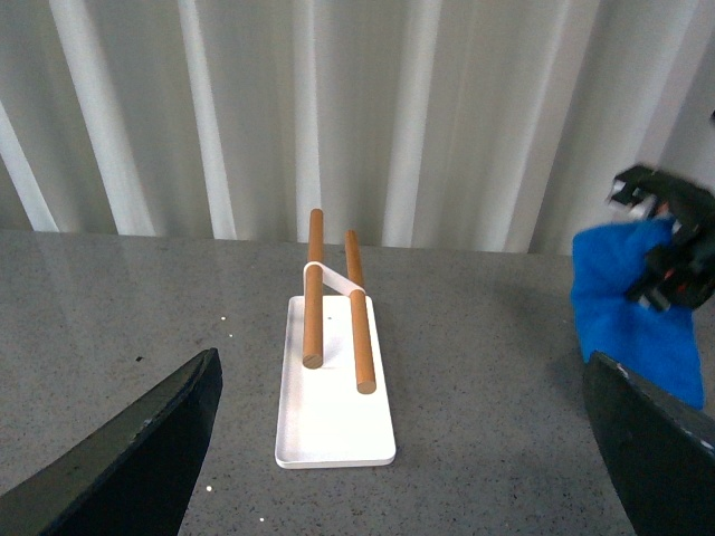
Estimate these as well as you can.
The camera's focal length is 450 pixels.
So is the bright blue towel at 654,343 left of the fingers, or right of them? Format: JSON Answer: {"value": "right"}
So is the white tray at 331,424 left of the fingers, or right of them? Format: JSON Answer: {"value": "left"}
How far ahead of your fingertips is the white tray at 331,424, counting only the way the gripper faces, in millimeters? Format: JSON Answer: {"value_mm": 214}
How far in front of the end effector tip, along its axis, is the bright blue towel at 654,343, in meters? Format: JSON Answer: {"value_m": 0.228}
